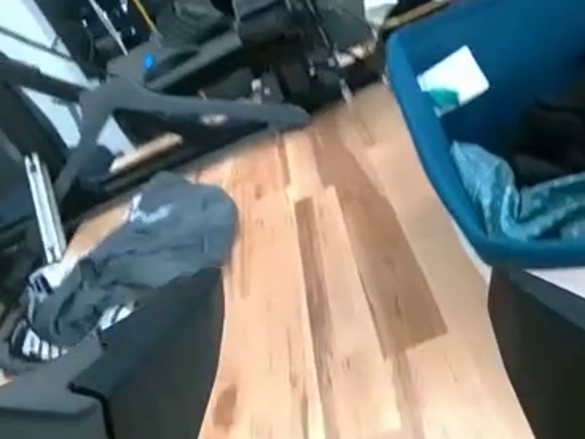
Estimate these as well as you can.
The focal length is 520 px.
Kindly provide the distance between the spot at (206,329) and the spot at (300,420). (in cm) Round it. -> 24 centimeters
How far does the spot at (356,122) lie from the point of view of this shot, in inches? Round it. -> 24 inches
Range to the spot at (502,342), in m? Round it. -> 0.10 meters
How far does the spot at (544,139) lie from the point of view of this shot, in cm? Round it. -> 28 centimeters
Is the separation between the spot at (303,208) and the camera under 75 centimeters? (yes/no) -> Yes
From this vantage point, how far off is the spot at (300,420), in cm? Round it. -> 31 centimeters
